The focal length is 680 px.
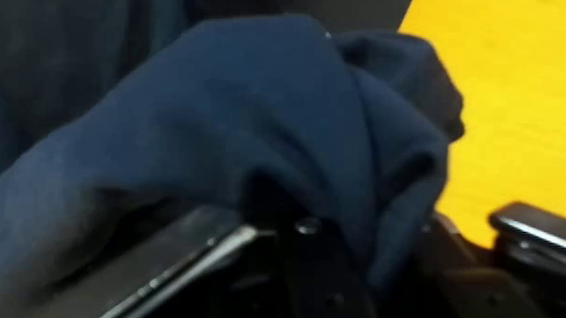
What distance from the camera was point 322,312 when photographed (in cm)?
9.8

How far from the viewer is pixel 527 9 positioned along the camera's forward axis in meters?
0.353

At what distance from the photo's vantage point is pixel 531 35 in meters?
0.357

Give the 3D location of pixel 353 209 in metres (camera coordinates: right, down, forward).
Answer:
(0.013, 0.009, 0.127)

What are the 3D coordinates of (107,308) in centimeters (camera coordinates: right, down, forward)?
(-2.6, 2.2, 10.1)

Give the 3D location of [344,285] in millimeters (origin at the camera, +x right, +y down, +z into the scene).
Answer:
(9, 19, 105)

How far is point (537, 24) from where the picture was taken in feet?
1.170

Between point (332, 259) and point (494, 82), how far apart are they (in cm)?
27.0

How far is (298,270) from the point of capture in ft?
0.357

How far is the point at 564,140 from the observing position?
0.377 meters

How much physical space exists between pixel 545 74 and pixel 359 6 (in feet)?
0.358

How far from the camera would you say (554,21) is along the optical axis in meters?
0.359

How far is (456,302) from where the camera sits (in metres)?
0.103

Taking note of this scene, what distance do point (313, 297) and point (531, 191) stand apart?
30.4cm

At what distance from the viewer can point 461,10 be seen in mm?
344

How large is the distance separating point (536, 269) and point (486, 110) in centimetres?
24.7
